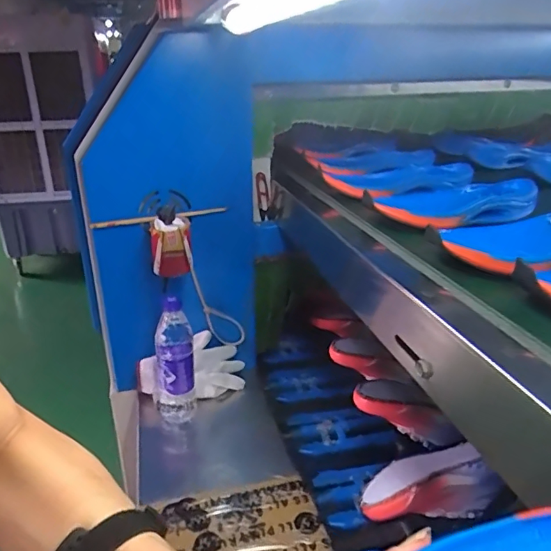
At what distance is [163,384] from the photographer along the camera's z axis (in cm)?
80.4

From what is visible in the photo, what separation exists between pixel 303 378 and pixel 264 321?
14.8 cm

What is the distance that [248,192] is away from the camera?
2.897ft

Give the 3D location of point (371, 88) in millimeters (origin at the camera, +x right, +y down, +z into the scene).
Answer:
(172, -334, 846)

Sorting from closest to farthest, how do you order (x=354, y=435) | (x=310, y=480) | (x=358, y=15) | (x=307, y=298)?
(x=358, y=15), (x=310, y=480), (x=354, y=435), (x=307, y=298)

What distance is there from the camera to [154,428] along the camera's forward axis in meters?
0.87

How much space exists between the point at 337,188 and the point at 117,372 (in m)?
0.53

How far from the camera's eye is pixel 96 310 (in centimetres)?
89.1

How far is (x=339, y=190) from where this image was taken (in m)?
0.74

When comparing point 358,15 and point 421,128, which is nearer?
point 358,15

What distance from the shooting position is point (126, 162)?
943mm

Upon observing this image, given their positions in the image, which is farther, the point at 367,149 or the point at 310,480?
the point at 367,149

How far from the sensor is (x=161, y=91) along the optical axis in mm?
875

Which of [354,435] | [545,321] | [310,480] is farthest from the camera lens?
[354,435]

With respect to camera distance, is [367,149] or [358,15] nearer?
[358,15]

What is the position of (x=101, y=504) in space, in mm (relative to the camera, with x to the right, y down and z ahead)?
(-112, 147, 310)

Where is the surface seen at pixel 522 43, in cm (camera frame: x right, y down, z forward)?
(56.7, -53.4, 109.6)

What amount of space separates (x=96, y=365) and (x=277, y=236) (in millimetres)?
1979

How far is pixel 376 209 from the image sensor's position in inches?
24.77

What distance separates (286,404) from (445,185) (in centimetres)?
50.0

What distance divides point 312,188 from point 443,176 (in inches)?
8.27

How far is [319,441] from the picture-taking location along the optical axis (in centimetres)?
84.9

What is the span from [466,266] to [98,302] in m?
0.65
